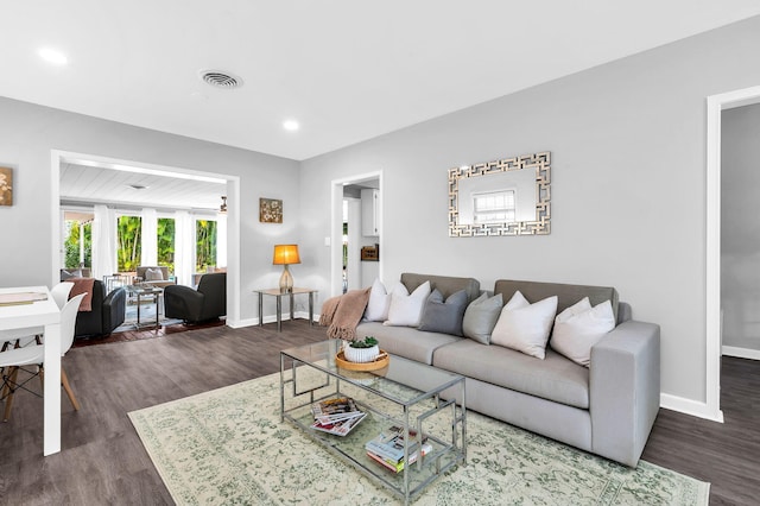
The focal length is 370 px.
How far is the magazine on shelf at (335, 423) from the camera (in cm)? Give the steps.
Opposite edges: (311, 425), (363, 420)
Physical size ≈ 29.7 cm
Size in pixels = sqrt((363 - 311)^2 + (425 - 420)^2) = 52 px
Depth = focal length * physical size / size in pixels = 370 * 29.7 / 52 = 211.3 cm
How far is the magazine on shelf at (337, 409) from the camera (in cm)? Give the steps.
Opposite edges: (313, 419), (359, 408)
Physical size ≈ 28.6 cm
Size in pixels = sqrt((359 - 313)^2 + (419 - 408)^2) = 47 px
Depth = focal length * physical size / size in pixels = 370 * 28.6 / 47 = 225.1 cm
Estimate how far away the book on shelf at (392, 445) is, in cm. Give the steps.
Opposite edges: (365, 448), (427, 443)
Physical size ≈ 31.5 cm
Size in pixels = sqrt((427 - 365)^2 + (448 - 443)^2) = 62 px
Depth = focal length * physical size / size in pixels = 370 * 31.5 / 62 = 188.0 cm
